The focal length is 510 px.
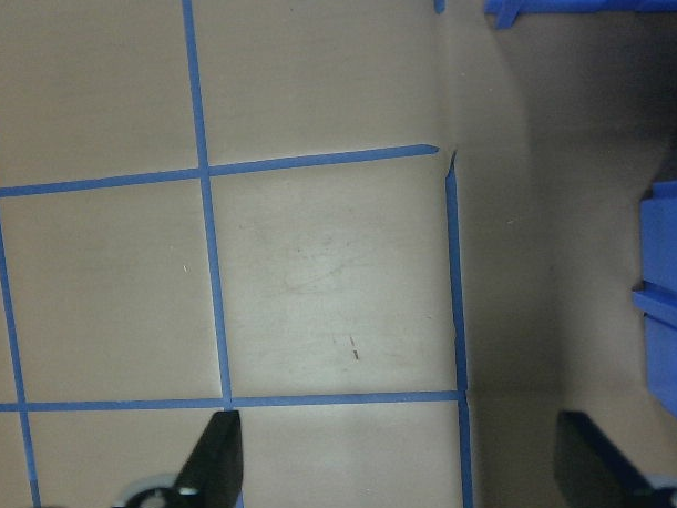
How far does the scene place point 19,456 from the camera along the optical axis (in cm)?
57.0

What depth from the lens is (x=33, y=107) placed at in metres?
0.525

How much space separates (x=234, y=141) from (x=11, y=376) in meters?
0.357

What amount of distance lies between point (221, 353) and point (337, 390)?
0.124 meters

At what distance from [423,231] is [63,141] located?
0.372 meters

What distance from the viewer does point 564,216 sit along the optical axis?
453 millimetres

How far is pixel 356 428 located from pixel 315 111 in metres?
0.309

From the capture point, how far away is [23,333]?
55.3 cm

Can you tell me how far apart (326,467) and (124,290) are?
0.273 meters

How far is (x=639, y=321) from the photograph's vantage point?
452mm

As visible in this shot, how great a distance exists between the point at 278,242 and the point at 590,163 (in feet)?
0.954

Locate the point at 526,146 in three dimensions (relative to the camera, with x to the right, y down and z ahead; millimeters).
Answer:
(167, -95, 452)

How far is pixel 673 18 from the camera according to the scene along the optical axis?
16.65 inches

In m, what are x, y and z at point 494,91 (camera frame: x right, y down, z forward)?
(0.138, -0.144, 0.452)

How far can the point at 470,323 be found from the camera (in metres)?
0.476

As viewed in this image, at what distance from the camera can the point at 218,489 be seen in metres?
0.121

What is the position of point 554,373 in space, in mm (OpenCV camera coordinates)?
(199, 110, 468)

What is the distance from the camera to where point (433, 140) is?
0.465 meters
